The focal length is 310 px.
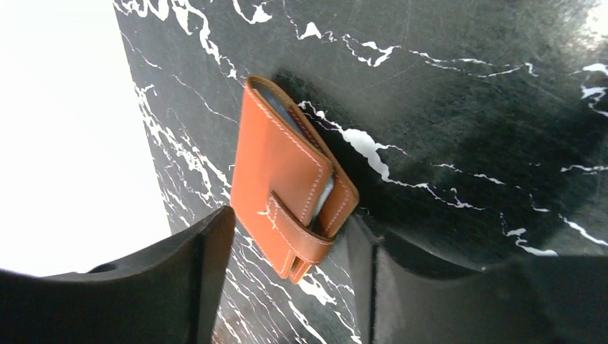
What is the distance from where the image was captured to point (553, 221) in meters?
0.09

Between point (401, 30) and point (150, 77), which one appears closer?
point (401, 30)

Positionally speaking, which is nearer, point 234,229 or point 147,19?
point 234,229

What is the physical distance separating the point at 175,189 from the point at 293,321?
0.736 feet

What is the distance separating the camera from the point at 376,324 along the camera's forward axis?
0.09m

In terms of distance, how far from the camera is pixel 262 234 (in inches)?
7.50

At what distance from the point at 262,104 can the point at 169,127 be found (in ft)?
0.68

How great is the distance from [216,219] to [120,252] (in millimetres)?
457

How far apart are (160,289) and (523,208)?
0.339ft

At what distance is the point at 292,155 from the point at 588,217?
0.324 ft

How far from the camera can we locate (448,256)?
0.399ft

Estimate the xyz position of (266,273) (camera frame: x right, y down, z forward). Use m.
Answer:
(-0.033, 0.085, 0.270)

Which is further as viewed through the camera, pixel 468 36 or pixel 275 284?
pixel 275 284

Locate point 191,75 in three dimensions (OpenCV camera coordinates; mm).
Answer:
(-83, -73, 226)

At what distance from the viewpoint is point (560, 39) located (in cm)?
7.3

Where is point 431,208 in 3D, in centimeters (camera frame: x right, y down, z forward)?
(4.8, 1.3, 11.9)

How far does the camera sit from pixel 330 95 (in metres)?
0.13

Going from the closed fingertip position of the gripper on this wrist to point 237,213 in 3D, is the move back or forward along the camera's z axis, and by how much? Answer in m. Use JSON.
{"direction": "forward", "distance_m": 0.053}

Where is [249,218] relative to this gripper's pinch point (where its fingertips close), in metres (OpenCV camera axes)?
(-0.027, 0.010, 0.045)

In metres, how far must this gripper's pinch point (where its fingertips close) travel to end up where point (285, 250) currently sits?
0.04

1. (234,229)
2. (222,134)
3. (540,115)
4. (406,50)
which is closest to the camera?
(540,115)

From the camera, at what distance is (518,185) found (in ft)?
0.30

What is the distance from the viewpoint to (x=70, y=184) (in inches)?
14.39

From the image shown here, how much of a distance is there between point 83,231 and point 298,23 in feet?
1.42

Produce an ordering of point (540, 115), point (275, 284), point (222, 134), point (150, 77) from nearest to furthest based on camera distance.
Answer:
point (540, 115) → point (222, 134) → point (275, 284) → point (150, 77)

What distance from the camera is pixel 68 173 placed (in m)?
0.36

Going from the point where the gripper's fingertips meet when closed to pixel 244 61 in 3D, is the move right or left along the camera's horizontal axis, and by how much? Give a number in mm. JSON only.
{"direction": "left", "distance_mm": 25}
